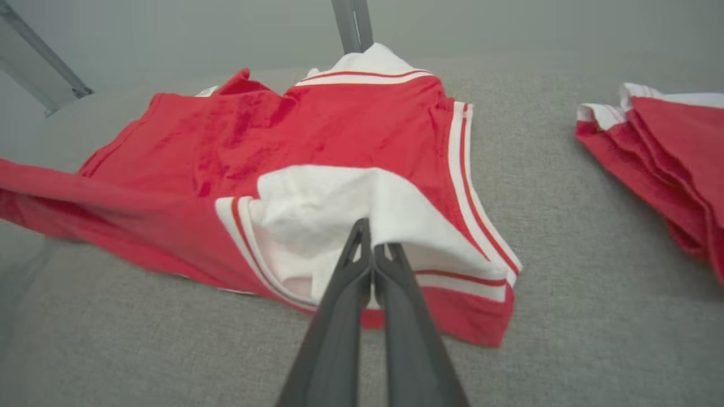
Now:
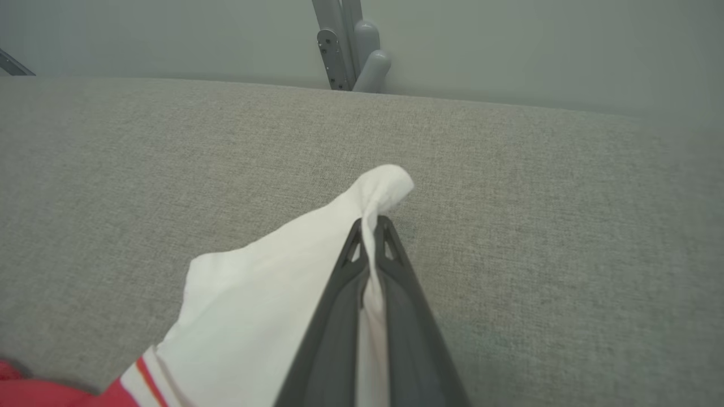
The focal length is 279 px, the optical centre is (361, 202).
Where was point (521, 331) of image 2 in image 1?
[477, 102]
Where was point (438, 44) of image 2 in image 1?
[435, 53]
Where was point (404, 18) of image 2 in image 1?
[410, 38]
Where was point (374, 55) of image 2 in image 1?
hidden
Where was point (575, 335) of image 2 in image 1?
[504, 100]
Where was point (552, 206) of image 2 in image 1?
[492, 69]
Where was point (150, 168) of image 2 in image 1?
[282, 85]
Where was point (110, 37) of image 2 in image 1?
[201, 75]
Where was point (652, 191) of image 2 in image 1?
[547, 60]
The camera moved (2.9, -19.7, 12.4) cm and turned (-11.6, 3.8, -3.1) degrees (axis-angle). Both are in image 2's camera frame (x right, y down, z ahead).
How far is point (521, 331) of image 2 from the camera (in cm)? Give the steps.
In image 1: (477, 102)
Lens distortion: small
Corrected for the turn = (477, 102) rotated by (11.6, -3.8, 3.1) degrees = (473, 43)
Disparity in y = 43 - 331 = -288 px
Pixels from centre = 43 - 202 = -159 px
Depth = (focal length * move down - pixels from centre * move ahead) / disparity = (279 * (-19.7) - (-159) * 12.4) / (-288) = (-5496.3 - (-1971.6)) / (-288) = -3524.7 / (-288) = 12.2 cm
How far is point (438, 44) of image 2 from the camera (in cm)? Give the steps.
In image 1: (435, 53)
Lens distortion: small
Corrected for the turn = (435, 53) rotated by (11.6, -3.8, 3.1) degrees = (435, -21)
Disparity in y = -21 - 44 = -65 px
Pixels from centre = -21 - 202 = -223 px
Depth = (focal length * move down - pixels from centre * move ahead) / disparity = (279 * (-19.7) - (-223) * 12.4) / (-65) = (-5496.3 - (-2765.2)) / (-65) = -2731.1 / (-65) = 42.0 cm
